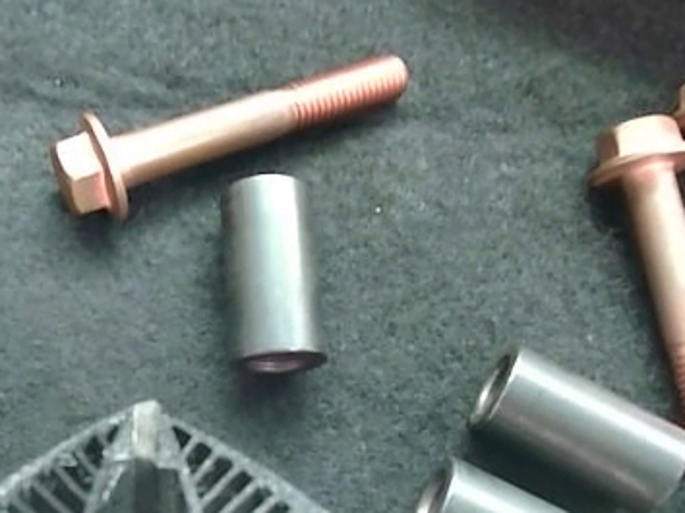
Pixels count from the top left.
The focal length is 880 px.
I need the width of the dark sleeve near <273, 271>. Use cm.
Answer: 1.6 cm
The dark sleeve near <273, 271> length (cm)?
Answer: 3.6 cm
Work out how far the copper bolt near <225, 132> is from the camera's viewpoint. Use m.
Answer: 0.162 m
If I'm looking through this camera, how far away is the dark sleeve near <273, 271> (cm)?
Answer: 15.5 cm
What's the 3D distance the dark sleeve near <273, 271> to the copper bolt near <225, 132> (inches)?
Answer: 1.1 in
